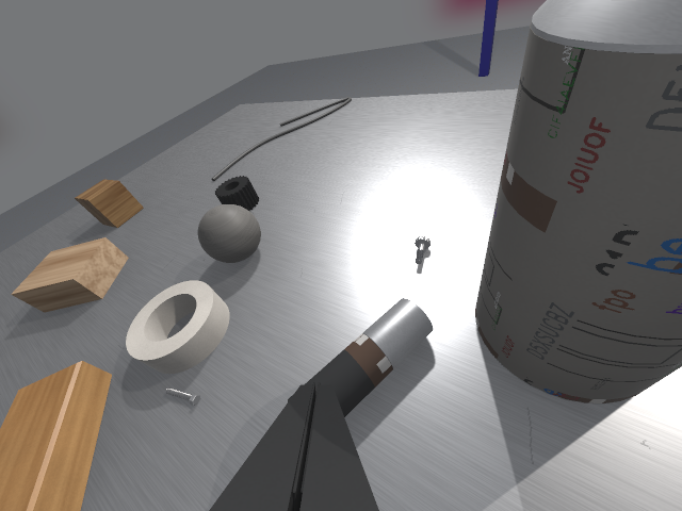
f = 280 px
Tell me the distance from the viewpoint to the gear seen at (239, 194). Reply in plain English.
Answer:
It's 24.7 centimeters away.
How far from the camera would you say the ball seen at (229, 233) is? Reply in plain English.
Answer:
It's roughly 18.5 centimeters from the lens.
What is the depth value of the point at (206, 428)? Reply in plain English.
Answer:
I'd say 13.5 centimeters.
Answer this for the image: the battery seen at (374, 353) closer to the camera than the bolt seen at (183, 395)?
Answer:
Yes.
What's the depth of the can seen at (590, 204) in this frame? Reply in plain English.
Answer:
Estimated at 5.6 centimeters.
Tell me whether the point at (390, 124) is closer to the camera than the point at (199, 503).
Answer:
No.
